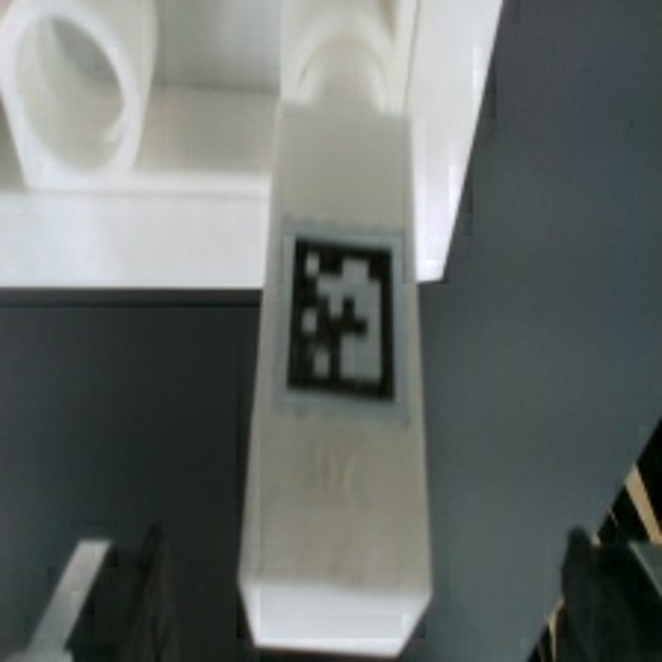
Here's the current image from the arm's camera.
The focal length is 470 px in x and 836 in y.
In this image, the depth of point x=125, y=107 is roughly 0.120 meters.
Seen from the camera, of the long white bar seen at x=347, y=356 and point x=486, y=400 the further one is point x=486, y=400.
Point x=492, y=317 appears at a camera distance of 0.207 meters.
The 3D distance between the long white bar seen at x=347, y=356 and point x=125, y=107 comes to 0.071 meters.
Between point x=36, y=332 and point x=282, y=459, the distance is 0.149 meters.
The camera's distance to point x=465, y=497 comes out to 0.271 meters.
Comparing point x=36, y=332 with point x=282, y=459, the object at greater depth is point x=36, y=332.
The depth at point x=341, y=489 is 0.086 meters.
